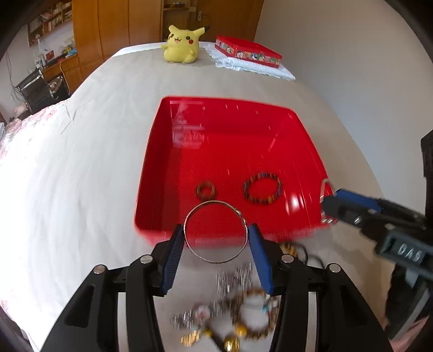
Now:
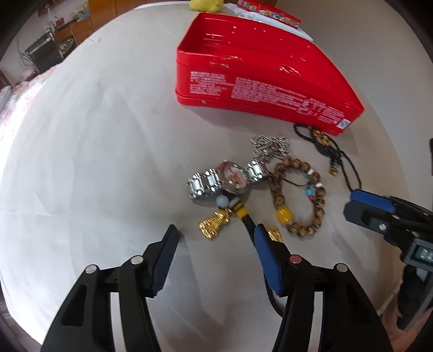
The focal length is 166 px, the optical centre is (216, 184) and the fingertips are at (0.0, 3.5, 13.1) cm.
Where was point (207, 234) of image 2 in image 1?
[185, 345]
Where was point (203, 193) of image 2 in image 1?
[180, 321]
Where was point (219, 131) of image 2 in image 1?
[188, 273]
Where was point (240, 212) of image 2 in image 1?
[208, 332]
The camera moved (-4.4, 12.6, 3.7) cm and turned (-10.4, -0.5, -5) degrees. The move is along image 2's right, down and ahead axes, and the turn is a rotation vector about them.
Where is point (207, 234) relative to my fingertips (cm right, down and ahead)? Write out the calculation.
Same point in image 1: (185, 345)
Lens distortion: too large to triangulate
Estimated depth ≈ 12.5 cm
Right of the camera = (x - centre x) × depth / focal length = (207 - 216) × 12.5 / 166 = -0.7 cm
Down from the camera = (y - centre y) × depth / focal length = (234 - 184) × 12.5 / 166 = 3.8 cm
From the fingertips = (right, down, depth) - fingertips = (-0.7, 3.8, 12.5) - (0.0, 3.5, 13.1) = (-0.7, 0.3, -0.6) cm
Would the fingertips close on that exact spot? yes
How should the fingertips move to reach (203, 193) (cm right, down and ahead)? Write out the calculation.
Same point in image 1: (180, 321)
Lens distortion: too large to triangulate
Estimated depth ≈ 12.7 cm
Right of the camera = (x - centre x) × depth / focal length = (203 - 216) × 12.7 / 166 = -1.0 cm
Down from the camera = (y - centre y) × depth / focal length = (193 - 184) × 12.7 / 166 = 0.7 cm
From the fingertips = (right, down, depth) - fingertips = (-1.0, 0.7, 12.7) - (0.0, 3.5, 13.1) = (-1.0, -2.8, -0.4) cm
Would the fingertips close on that exact spot? no
